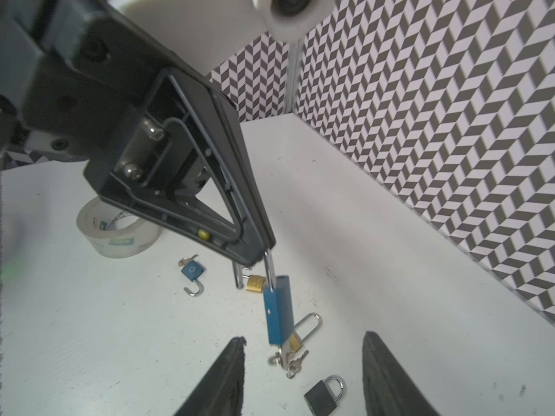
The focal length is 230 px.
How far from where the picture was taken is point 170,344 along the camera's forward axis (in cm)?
31.0

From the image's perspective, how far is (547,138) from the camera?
0.336 m

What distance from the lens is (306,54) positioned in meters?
0.718

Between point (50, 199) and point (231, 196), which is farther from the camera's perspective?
point (50, 199)

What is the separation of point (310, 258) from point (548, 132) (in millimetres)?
419

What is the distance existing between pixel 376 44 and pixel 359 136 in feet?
0.642

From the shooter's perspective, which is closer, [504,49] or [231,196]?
[231,196]

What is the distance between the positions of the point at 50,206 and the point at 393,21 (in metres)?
0.749

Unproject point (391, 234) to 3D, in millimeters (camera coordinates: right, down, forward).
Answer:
(244, 53, 474)

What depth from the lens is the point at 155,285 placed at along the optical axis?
36.4 centimetres

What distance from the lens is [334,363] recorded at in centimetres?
30.3

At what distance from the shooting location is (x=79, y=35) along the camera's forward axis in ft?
0.258

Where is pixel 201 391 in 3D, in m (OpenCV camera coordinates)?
(-0.021, 0.047, 0.062)

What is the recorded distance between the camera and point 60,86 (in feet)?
0.305

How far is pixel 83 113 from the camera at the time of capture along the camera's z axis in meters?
0.103

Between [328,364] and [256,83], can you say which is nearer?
[328,364]

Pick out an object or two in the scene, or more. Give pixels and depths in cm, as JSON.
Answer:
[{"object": "blue padlock", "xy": [277, 309], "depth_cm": 10.6}]

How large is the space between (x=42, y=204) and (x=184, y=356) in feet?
1.274
